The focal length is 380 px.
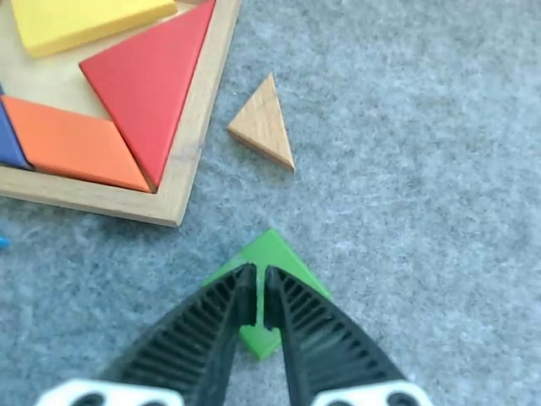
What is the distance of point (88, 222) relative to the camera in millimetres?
153

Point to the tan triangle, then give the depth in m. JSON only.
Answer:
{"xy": [264, 127], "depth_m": 0.161}

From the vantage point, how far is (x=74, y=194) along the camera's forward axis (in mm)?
146

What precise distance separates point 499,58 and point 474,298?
120mm

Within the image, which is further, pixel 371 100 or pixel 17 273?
pixel 371 100

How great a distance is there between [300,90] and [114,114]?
81 mm

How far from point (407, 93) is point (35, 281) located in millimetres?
176

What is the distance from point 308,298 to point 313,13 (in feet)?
0.482

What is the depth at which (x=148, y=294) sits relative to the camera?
0.478 feet

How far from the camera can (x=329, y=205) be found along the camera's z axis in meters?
0.161

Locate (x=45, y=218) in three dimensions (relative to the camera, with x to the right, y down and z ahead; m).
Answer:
(-0.093, 0.006, 0.152)

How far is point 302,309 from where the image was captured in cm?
10.2

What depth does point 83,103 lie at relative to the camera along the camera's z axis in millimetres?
166

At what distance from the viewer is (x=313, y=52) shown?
0.184m

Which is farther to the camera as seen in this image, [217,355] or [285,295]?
[285,295]

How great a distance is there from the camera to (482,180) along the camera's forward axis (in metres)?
0.169

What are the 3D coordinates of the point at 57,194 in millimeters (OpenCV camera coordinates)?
(-85, -3, 146)

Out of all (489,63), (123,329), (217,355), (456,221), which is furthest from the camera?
(489,63)
